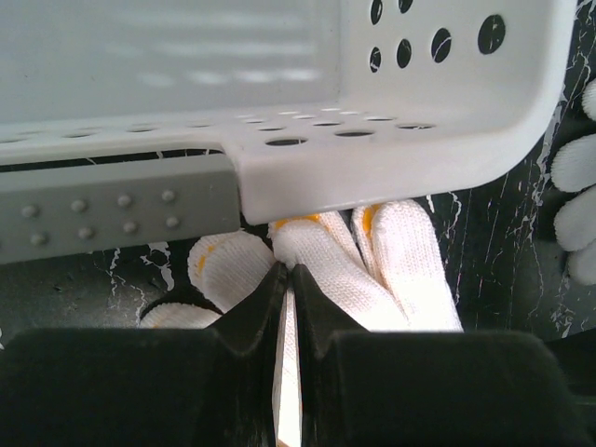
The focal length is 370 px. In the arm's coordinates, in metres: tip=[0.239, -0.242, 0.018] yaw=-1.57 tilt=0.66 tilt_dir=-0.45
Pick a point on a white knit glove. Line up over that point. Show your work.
White knit glove: pixel (392, 291)
Going straight down, the gripper lands at: (282, 264)
Gap right in the picture ≈ 0.047 m
Gap up in the picture ≈ -0.013 m
Picture right, in the arm's axes = (cos(yaw), sin(yaw)) = (cos(-1.57), sin(-1.57)) = (0.001, -1.000)
Picture up, in the arm's axes = (-sin(yaw), cos(yaw)) = (1.000, 0.001)
Move = gap right × picture right + gap up × picture up = 0.047 × (0.001, -1.000) + (-0.013) × (1.000, 0.001) = (-0.013, -0.047) m
Goal = tip + move = (0.239, -0.242) + (-0.013, -0.047) = (0.226, -0.289) m
Length of the move = √((-0.013)² + (-0.047)²) = 0.049 m
Lined up before the move (within 0.02 m)? 0.049 ≥ 0.02, so no
